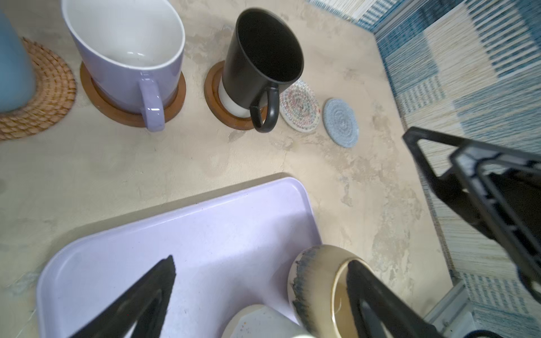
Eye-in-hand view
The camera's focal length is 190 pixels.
EE vertical move in image to aim at the tan rattan coaster at 49,96: up
the grey-blue crochet coaster at 341,122 ahead of fingertips along the gripper's axis (cm): 33.7
the tan rattan coaster at 49,96 distance along gripper axis (cm): 14.3
hand lateral shift for the tan rattan coaster at 49,96 (cm; use signs: + is left): 21.3
remaining stroke from the gripper tips to the white crochet coaster at 301,111 (cm): 29.9
